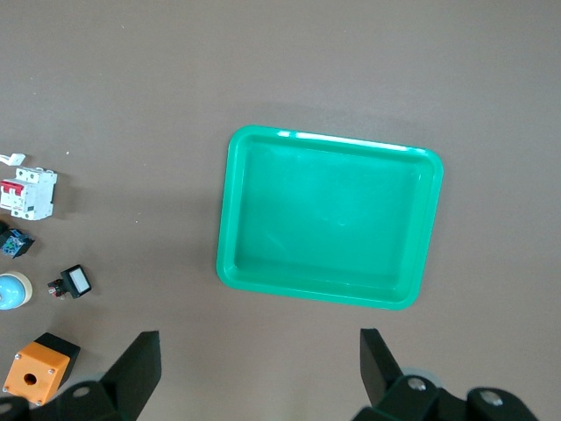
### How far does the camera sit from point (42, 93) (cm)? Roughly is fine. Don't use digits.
fifty-four centimetres

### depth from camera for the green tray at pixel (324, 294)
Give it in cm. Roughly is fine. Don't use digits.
fifty-five centimetres

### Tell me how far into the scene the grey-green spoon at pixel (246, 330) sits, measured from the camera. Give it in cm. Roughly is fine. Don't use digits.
can't see any grey-green spoon

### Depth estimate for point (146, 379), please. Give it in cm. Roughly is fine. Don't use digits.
thirteen centimetres

